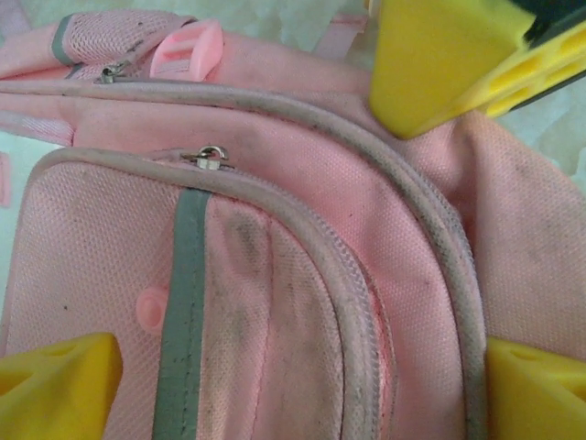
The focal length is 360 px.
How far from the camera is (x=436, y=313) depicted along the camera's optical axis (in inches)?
3.38

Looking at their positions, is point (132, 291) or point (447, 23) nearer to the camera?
point (447, 23)

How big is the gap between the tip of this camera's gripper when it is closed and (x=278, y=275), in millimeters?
21

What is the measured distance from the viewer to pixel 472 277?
0.287 ft

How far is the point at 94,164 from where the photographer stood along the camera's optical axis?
0.115 meters

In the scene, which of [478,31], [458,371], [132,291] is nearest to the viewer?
[478,31]

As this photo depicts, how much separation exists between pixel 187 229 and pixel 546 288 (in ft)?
0.298

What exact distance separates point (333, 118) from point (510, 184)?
1.91 inches

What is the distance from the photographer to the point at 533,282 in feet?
0.280

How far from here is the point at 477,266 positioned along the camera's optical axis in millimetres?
90

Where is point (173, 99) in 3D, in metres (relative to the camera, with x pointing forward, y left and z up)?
(0.127, 0.040, 0.044)

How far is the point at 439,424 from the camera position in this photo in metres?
0.084

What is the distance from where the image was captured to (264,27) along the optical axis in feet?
0.950

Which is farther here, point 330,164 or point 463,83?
point 330,164

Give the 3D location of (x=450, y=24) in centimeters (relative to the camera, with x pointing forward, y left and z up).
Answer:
(6.7, -3.1, 3.7)

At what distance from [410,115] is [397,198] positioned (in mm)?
21

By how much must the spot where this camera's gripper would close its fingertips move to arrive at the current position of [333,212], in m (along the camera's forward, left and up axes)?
(0.005, -0.012, 0.037)

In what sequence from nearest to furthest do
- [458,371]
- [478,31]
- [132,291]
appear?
1. [478,31]
2. [458,371]
3. [132,291]

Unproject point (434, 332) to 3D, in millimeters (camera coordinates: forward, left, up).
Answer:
(86, -35, -26)

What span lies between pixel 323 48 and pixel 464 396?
255mm

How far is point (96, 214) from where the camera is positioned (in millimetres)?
111

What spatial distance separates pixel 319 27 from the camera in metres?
0.281

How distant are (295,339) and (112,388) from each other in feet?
0.159

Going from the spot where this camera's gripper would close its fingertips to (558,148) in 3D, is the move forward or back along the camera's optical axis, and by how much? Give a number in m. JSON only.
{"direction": "forward", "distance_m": 0.127}

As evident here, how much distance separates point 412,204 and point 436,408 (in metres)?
0.049

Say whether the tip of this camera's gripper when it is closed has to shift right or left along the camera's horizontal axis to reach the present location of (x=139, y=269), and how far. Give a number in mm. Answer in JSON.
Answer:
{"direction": "left", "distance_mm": 44}

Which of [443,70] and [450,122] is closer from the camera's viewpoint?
[443,70]
